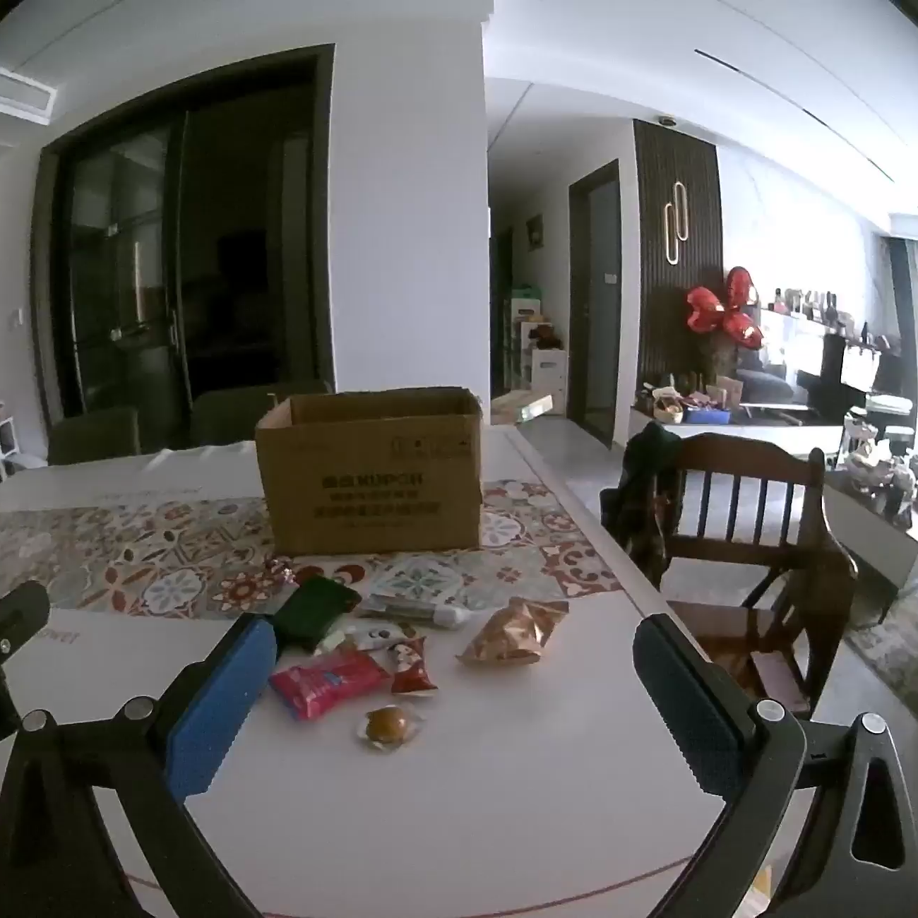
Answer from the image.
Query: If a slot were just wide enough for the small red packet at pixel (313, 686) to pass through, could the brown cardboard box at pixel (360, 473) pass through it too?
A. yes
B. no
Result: B
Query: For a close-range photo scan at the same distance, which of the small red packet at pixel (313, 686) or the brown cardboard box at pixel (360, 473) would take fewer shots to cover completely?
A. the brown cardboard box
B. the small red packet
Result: B
